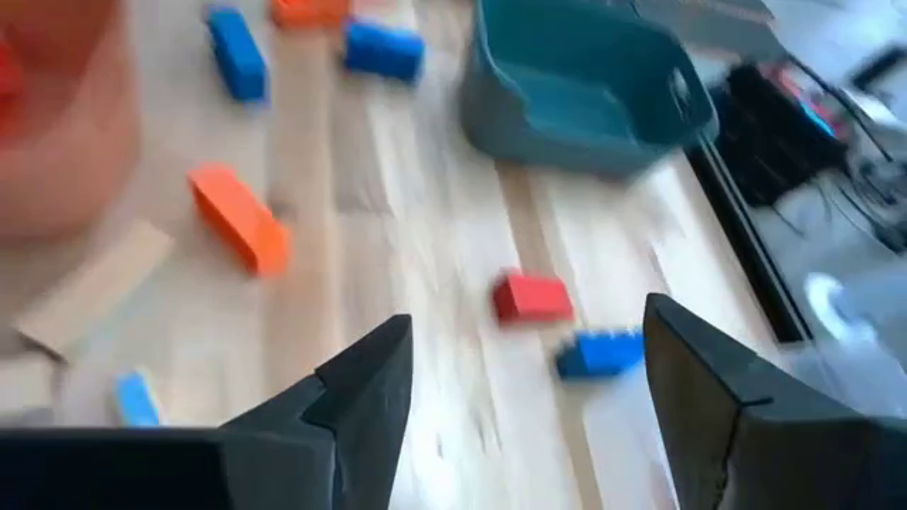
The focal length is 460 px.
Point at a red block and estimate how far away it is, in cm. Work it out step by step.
Location: (530, 298)
Opposite edges: (531, 277), (533, 321)
Span in the image = √((533 - 531)² + (321 - 277)²) = 44 px
Real span ≈ 3.0 cm
Distance from the camera = focal length · real span / span in the image = 460 · 3.0 / 44 = 31.4 cm
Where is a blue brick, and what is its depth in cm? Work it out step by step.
Location: (603, 354)
Opposite edges: (598, 332), (601, 376)
Span in the image = √((601 - 598)² + (376 - 332)²) = 44 px
Real span ≈ 2.7 cm
Distance from the camera = focal length · real span / span in the image = 460 · 2.7 / 44 = 28.2 cm
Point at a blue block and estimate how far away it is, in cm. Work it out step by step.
Location: (386, 51)
Opposite edges: (346, 43), (421, 60)
Span in the image = √((421 - 346)² + (60 - 43)²) = 77 px
Real span ≈ 6.0 cm
Distance from the camera = focal length · real span / span in the image = 460 · 6.0 / 77 = 35.8 cm
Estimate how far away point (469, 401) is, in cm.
27.8
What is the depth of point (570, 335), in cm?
32.3
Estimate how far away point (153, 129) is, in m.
0.301
